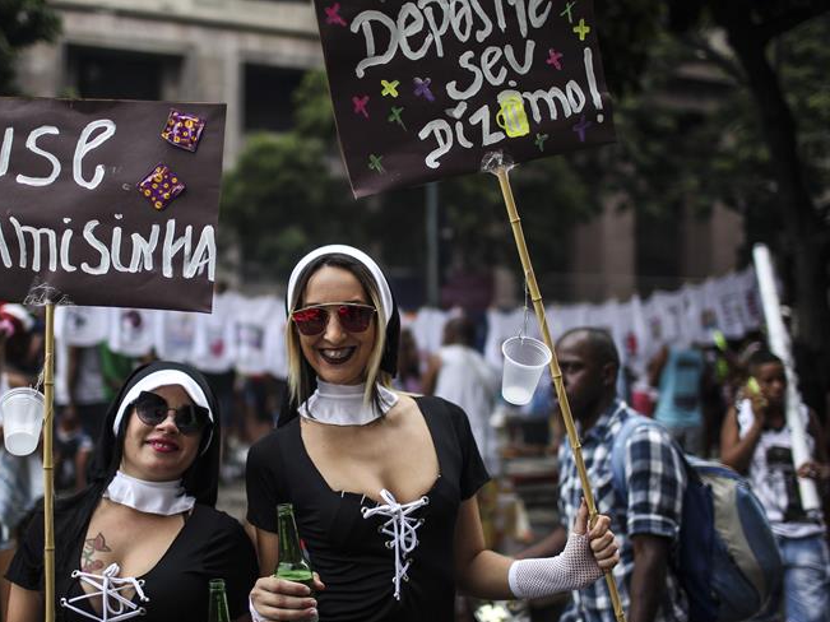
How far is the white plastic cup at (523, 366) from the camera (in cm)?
284.0
